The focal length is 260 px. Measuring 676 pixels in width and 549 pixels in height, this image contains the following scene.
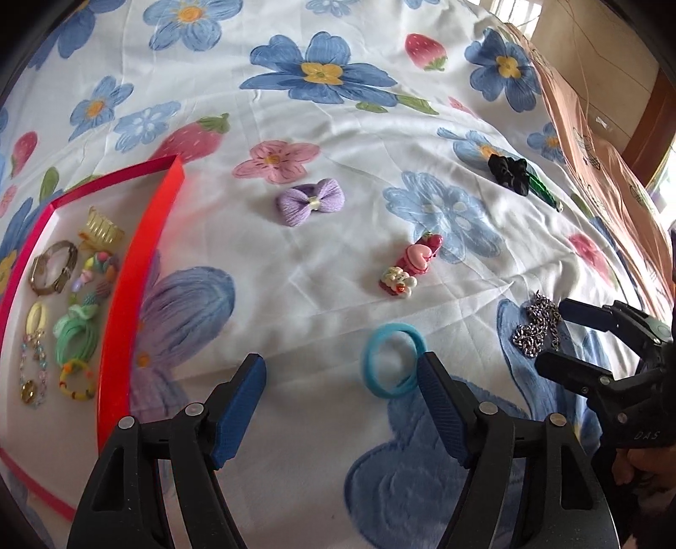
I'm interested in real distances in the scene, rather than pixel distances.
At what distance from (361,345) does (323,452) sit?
0.056 metres

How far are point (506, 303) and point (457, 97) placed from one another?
575mm

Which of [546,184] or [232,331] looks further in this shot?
[546,184]

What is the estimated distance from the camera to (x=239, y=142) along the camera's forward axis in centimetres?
23.1

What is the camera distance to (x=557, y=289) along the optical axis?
17.1 centimetres

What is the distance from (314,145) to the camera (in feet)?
0.766

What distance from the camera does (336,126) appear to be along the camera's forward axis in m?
0.255

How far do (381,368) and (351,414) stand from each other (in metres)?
0.027

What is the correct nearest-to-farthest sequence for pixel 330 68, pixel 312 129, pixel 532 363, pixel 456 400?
pixel 456 400
pixel 532 363
pixel 312 129
pixel 330 68

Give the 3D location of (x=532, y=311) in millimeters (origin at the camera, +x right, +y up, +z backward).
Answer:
(142, -17, -156)

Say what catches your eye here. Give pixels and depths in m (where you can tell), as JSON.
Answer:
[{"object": "blue hair tie", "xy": [390, 359]}, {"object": "red tray", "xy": [126, 295], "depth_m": 0.112}, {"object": "watch", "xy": [53, 268]}, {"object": "flowered bedspread", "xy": [338, 126], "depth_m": 0.256}]

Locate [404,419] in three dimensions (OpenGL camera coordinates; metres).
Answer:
(0.029, -0.061, -0.108)

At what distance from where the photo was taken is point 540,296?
16.5 centimetres

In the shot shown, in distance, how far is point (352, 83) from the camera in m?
0.367

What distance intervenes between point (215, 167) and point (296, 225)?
125 millimetres

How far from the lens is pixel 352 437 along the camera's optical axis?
102mm

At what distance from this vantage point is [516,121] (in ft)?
1.489

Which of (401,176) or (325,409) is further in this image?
(401,176)
